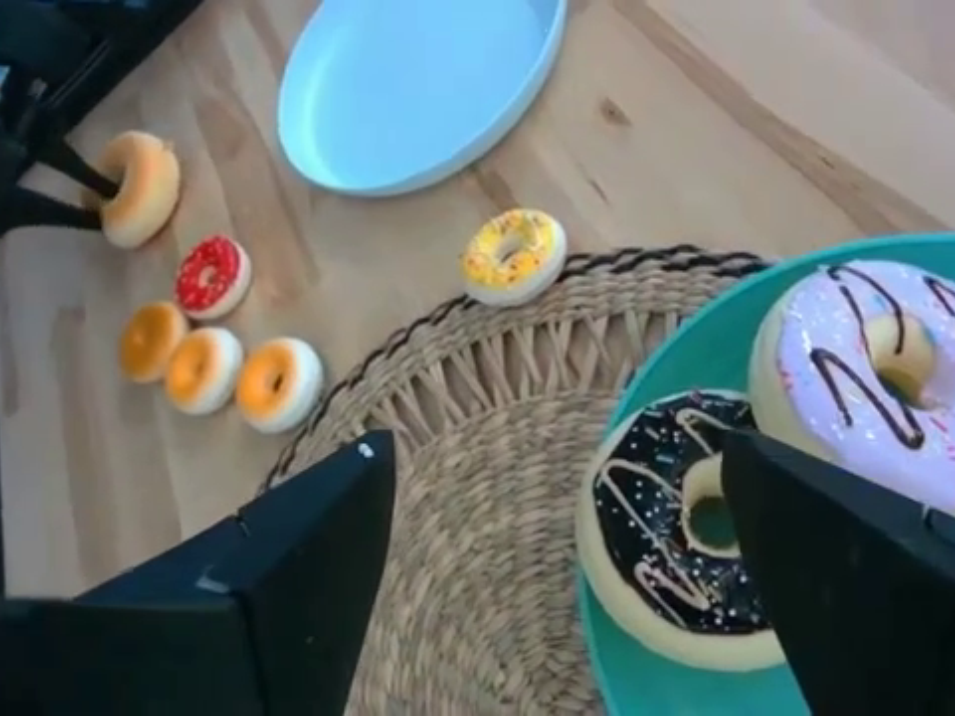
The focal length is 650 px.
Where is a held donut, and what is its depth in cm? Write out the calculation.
Pixel: (138, 187)
Endpoints: (140, 132), (140, 245)
Apparent size = 245 - 132 = 113 px
Physical size ≈ 7.8 cm
Distance from the camera = focal length × physical size / apparent size = 650 × 7.8 / 113 = 44.9 cm
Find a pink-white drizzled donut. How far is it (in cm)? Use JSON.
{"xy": [904, 388], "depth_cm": 17.7}
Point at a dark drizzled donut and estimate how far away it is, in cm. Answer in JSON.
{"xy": [679, 532], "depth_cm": 18.6}
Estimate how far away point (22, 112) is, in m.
0.377
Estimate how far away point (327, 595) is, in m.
0.076
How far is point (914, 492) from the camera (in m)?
0.154
